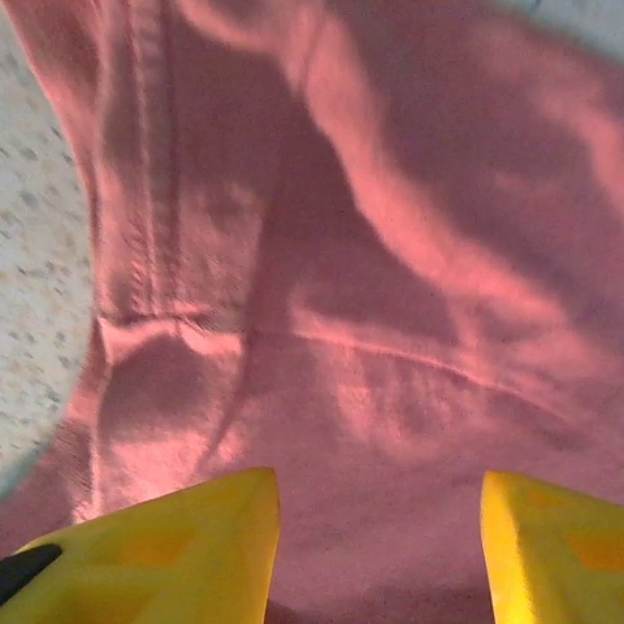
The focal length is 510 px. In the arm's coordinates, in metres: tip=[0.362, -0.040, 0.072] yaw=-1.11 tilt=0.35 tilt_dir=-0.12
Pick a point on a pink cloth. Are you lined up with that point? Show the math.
Pink cloth: at (416, 246)
Spot straight below the gripper: (341, 393)
Gap right in the picture ~ 0.021 m
Gap up in the picture ~ 0.042 m
Picture right, in the arm's axes = (cos(yaw), sin(yaw)) = (cos(-1.11), sin(-1.11)) = (0.445, -0.896)
Picture up, in the arm's axes = (-sin(yaw), cos(yaw)) = (0.896, 0.445)
Move = gap right * picture right + gap up * picture up = 0.021 * (0.445, -0.896) + 0.042 * (0.896, 0.445) = (0.047, 0.000) m
New position = tip + move = (0.362, -0.040) + (0.047, 0.000) = (0.409, -0.040) m
Distance to move = sqrt(0.047**2 + 0.000**2) = 0.047 m
Lined up (within 0.02 m)? 0.047 >= 0.02, so no
